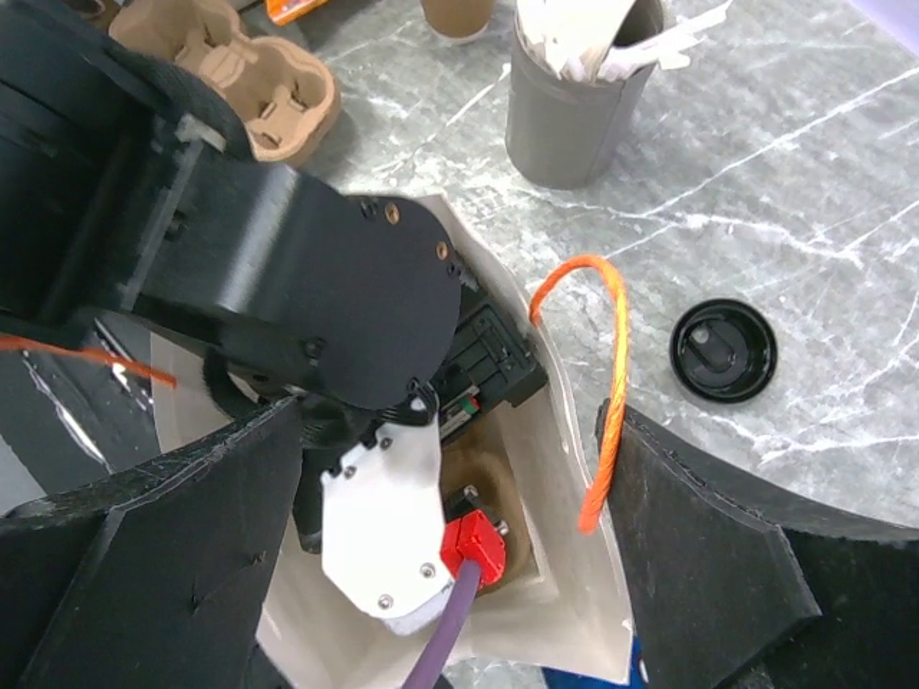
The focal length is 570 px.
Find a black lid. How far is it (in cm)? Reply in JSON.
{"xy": [722, 343], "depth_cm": 49.0}
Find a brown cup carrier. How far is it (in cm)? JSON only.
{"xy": [282, 92], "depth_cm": 52.8}
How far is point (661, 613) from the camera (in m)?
0.101
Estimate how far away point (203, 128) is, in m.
0.156
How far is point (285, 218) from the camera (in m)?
0.125
